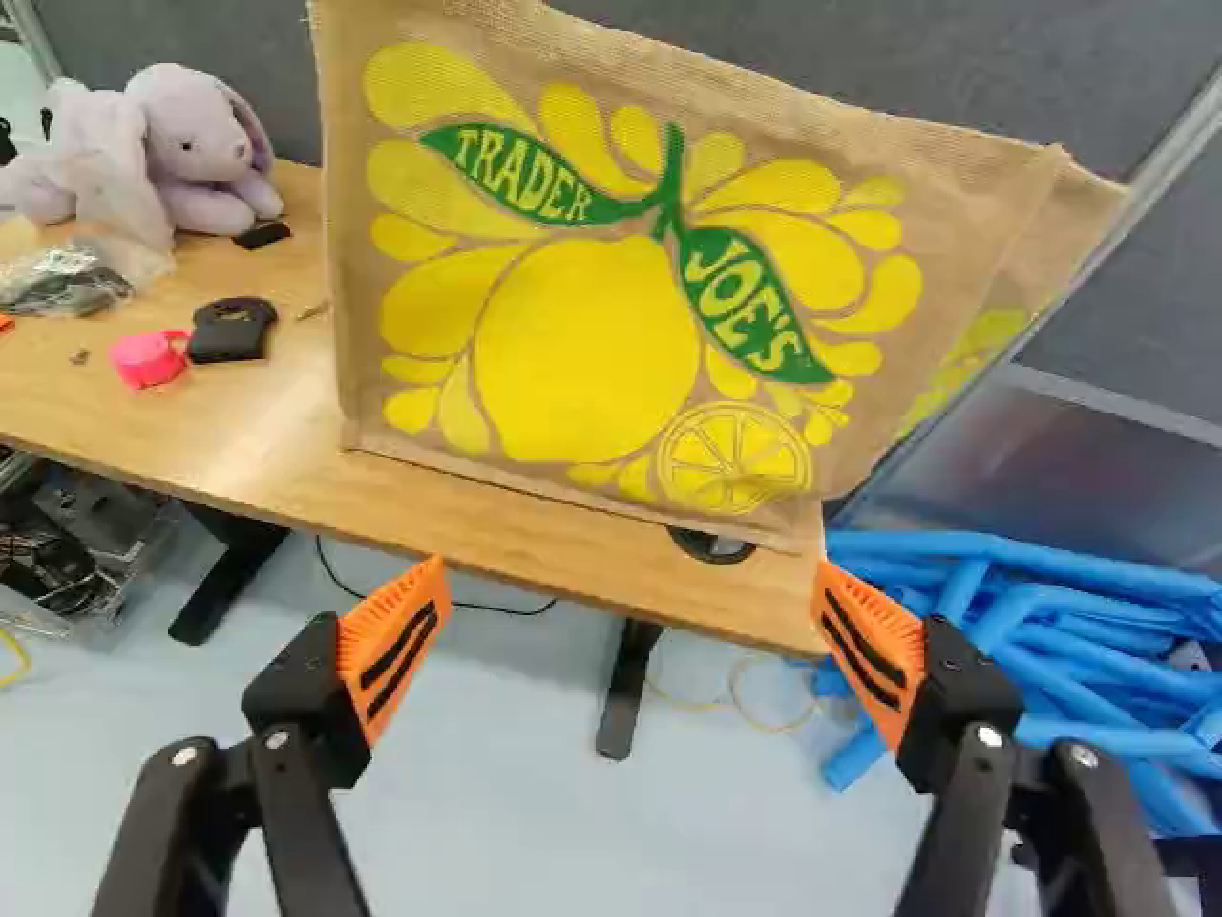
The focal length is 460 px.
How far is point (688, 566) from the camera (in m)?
0.40
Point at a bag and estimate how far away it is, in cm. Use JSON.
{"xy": [592, 325], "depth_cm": 34.6}
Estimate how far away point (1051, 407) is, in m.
0.86
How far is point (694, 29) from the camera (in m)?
0.57
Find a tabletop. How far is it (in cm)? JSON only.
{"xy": [440, 512], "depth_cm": 39.4}
